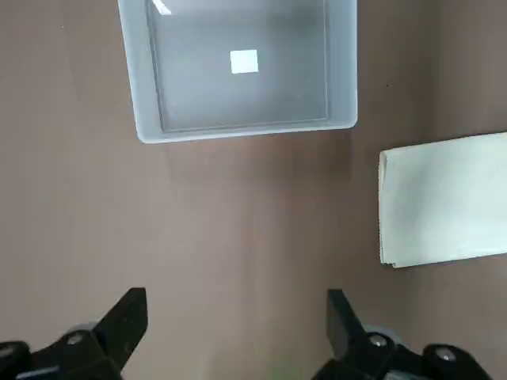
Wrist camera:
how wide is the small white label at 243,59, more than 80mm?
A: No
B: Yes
A: No
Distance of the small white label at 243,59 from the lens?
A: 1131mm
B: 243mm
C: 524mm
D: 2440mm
C: 524mm
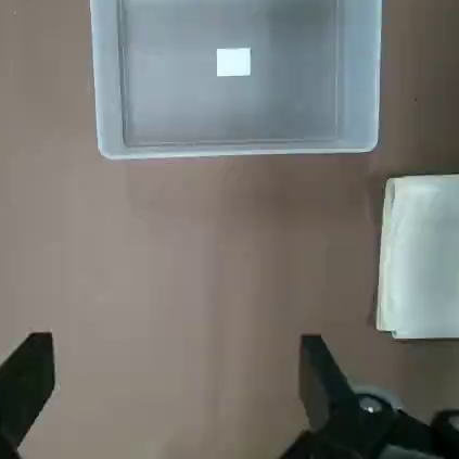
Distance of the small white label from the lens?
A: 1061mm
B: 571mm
B: 571mm
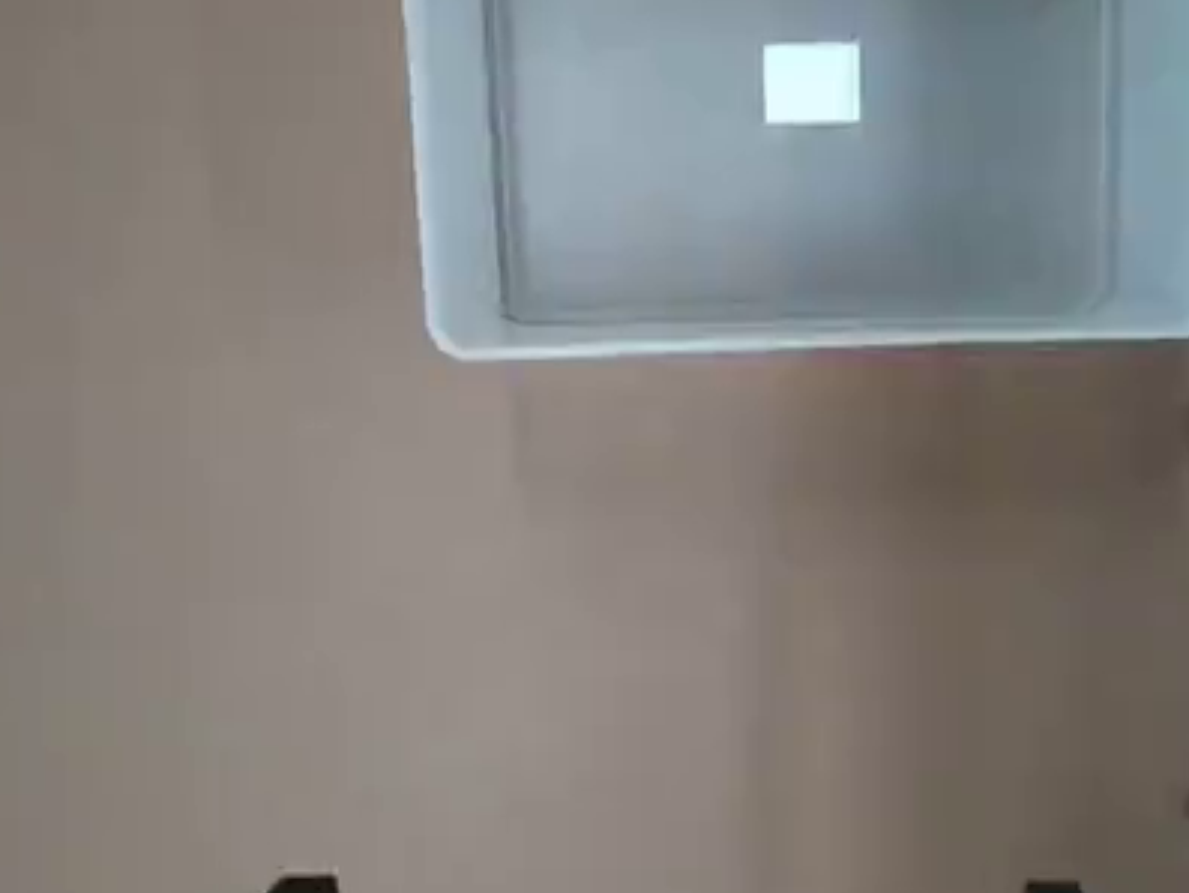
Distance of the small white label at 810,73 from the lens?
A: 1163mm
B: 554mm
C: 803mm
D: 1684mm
B: 554mm
